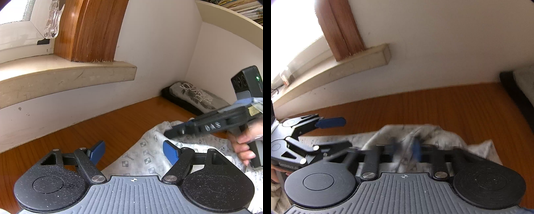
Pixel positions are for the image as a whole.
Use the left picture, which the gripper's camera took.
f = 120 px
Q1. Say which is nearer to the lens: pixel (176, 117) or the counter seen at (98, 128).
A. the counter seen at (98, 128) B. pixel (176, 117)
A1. A

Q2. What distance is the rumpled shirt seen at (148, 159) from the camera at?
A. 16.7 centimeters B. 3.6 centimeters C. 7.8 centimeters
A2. A

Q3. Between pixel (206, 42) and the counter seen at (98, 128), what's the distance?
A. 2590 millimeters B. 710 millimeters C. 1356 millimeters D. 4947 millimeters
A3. B

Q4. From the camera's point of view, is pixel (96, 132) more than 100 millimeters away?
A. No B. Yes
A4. B

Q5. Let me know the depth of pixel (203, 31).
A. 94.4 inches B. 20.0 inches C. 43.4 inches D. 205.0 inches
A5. B

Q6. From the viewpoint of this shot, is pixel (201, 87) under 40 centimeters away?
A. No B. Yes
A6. A

